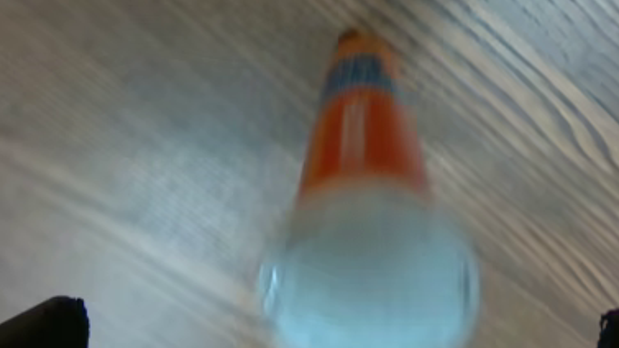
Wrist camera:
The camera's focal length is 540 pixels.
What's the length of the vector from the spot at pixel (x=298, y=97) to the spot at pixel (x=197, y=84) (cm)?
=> 4.0 centimetres
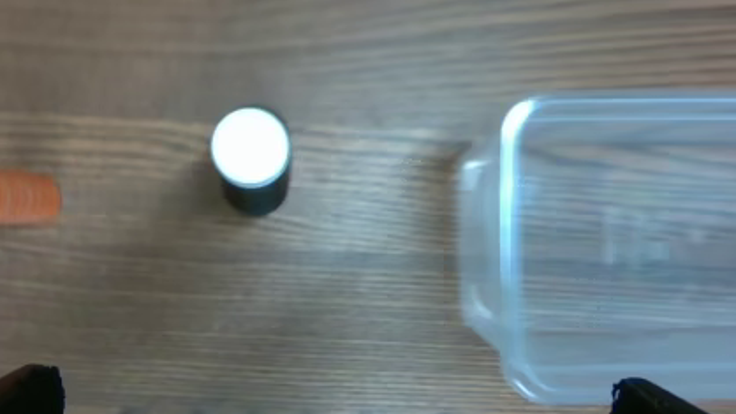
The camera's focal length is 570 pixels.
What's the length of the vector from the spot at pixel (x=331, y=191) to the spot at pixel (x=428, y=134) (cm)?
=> 6.6 centimetres
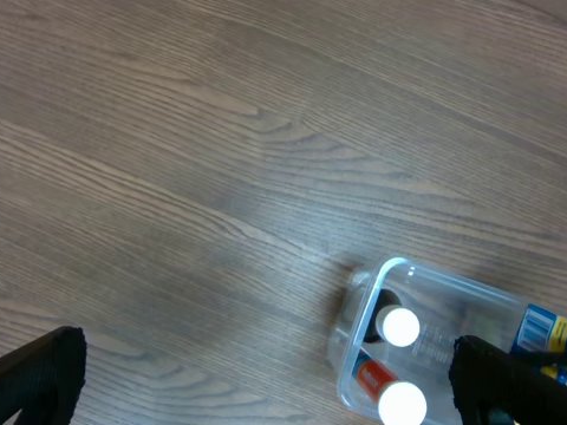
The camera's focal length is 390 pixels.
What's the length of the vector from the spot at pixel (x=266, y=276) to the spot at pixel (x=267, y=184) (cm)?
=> 9.9 centimetres
